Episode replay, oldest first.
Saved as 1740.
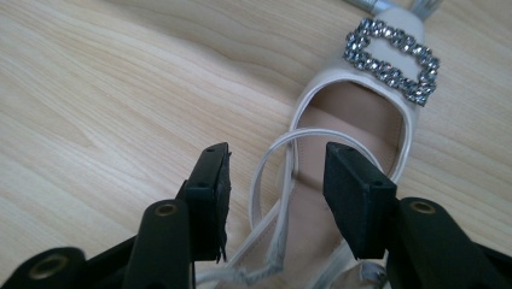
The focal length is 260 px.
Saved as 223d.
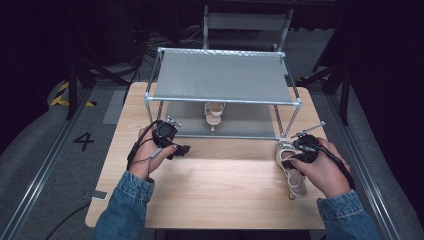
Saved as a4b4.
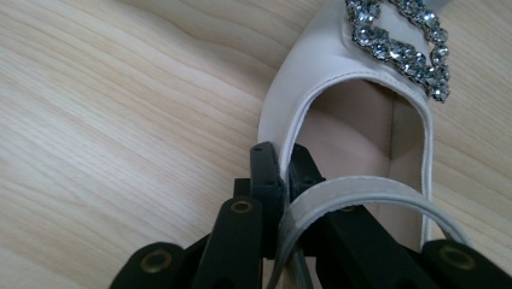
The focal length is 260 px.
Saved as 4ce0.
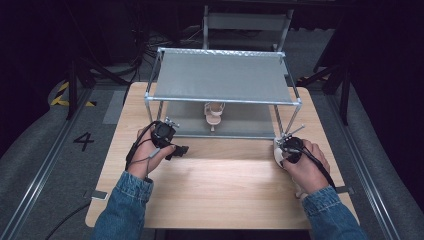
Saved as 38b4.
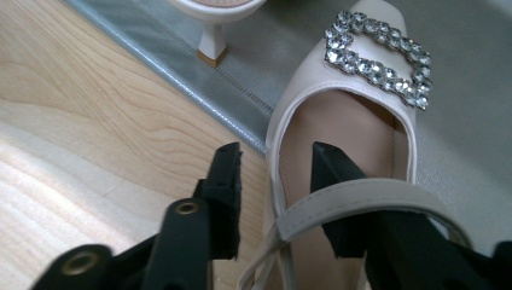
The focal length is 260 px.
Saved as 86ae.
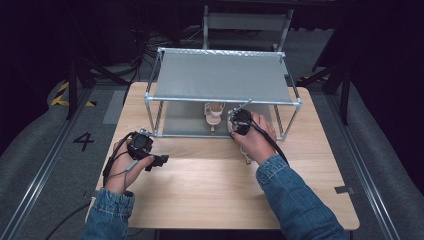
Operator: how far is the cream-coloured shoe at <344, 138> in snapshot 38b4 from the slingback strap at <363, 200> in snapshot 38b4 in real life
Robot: approximately 10.4 centimeters
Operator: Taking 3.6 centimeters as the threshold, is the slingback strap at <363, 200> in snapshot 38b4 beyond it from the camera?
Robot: yes
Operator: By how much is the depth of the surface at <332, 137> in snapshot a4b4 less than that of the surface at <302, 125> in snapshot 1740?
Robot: 3.7 centimeters
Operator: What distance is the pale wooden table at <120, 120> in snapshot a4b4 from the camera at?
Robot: approximately 13.9 centimeters
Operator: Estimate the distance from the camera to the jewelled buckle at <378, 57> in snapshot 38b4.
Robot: approximately 13.1 centimeters
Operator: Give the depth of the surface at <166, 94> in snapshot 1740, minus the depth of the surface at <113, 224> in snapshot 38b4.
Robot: 4.6 centimeters
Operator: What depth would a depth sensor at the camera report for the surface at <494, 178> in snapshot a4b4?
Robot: approximately 15.6 centimeters
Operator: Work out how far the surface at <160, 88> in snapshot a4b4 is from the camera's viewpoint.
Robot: approximately 14.1 centimeters
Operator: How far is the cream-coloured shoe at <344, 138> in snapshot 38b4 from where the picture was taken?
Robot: approximately 16.3 centimeters
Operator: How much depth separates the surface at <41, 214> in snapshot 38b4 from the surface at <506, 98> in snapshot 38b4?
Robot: approximately 4.9 centimeters
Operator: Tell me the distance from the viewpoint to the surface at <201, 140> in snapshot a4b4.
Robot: approximately 14.3 centimeters
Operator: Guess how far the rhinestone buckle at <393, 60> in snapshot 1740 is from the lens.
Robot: approximately 14.7 centimeters
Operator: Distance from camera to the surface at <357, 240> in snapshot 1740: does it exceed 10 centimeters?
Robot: no
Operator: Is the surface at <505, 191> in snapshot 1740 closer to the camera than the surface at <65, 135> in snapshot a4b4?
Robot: no
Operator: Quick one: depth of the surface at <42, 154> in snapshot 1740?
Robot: approximately 19.6 centimeters
